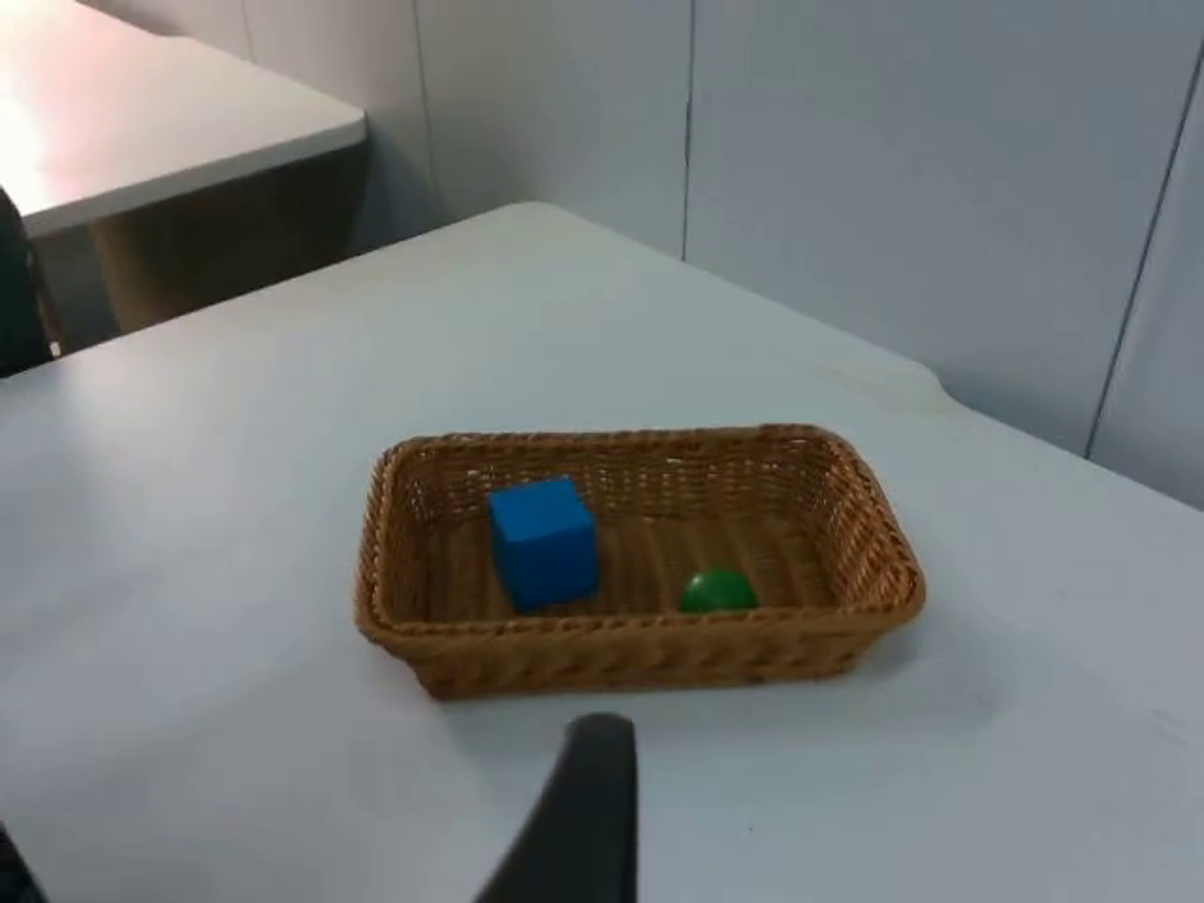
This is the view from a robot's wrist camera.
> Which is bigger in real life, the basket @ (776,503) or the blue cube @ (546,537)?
basket
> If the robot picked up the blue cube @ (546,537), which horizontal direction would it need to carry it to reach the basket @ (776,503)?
right
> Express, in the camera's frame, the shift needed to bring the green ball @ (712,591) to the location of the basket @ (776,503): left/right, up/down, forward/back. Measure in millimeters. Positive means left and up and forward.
-52, +45, +118
